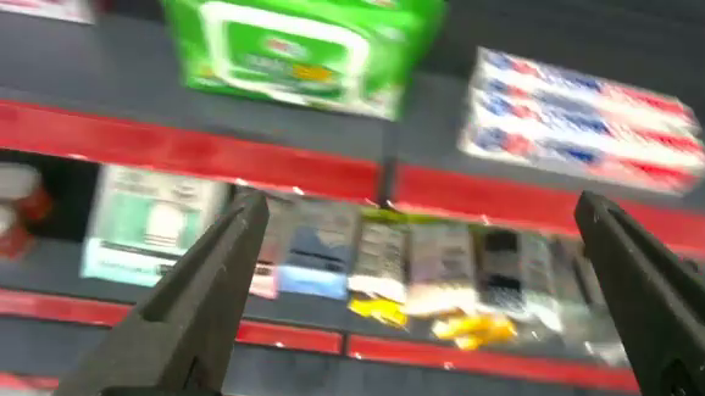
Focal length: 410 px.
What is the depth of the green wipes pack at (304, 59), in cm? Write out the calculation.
True size ≈ 18.5 cm
Opposite edges: (182, 59), (417, 59)
Size in the image = 417 - 182 = 235 px
Distance = focal length * true size / size in the image = 410 * 18.5 / 235 = 32.3 cm
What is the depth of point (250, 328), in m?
0.66
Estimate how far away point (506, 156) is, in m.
0.34
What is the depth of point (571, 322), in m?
0.67
